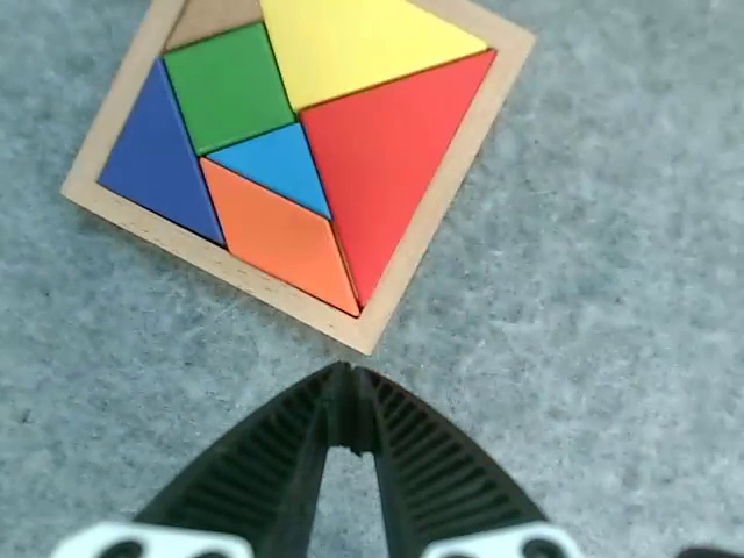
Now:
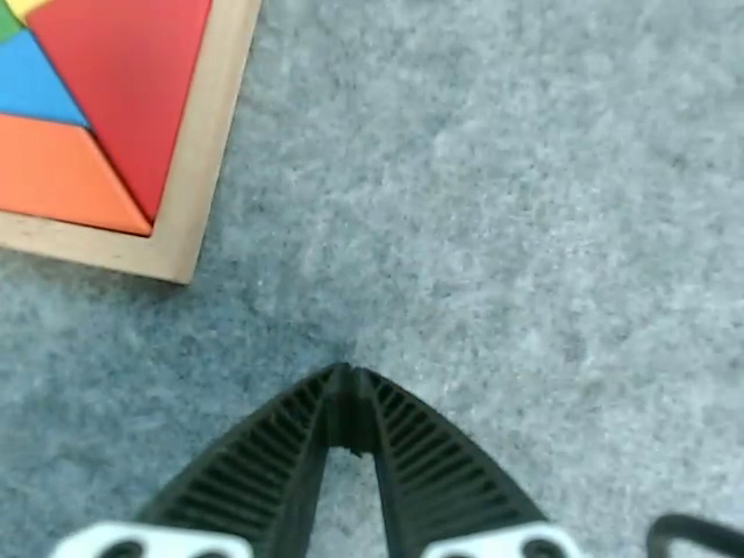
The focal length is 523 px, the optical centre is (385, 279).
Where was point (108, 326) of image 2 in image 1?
[305, 364]
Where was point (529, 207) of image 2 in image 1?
[637, 370]
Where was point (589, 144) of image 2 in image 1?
[699, 336]
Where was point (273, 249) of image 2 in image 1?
[438, 344]
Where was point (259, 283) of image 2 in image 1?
[422, 366]
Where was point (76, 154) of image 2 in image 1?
[318, 239]
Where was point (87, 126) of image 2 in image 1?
[331, 219]
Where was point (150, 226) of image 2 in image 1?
[359, 310]
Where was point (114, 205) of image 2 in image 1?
[337, 286]
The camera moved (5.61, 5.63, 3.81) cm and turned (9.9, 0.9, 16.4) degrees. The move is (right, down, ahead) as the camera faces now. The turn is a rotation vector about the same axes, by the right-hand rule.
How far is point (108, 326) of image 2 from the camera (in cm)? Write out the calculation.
Match in image 1: (305, 364)
Lens distortion: small
Without the rotation = (305, 364) rotated by (-9.9, -0.9, -16.4) degrees = (335, 481)
Disparity in x = 335 − 108 = 227 px
Pixels from centre = 335 − 385 = -50 px
Depth = (focal length × move right − pixels from centre × move ahead) ÷ disparity = (523 × 5.61 − (-50) × 3.81) ÷ 227 = (2934.03 − (-190.5)) ÷ 227 = 3124.53 ÷ 227 = 13.8 cm
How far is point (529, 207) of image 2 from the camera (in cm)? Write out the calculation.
Match in image 1: (637, 370)
Lens distortion: small
Without the rotation = (637, 370) rotated by (-9.9, -0.9, -16.4) degrees = (664, 387)
Disparity in y = 387 − 207 = 180 px
Pixels from centre = 387 − 279 = 108 px
Depth = (focal length × move down − pixels from centre × move ahead) ÷ disparity = (523 × 5.63 − 108 × 3.81) ÷ 180 = (2944.49 − 411.48) ÷ 180 = 2533.01 ÷ 180 = 14.1 cm
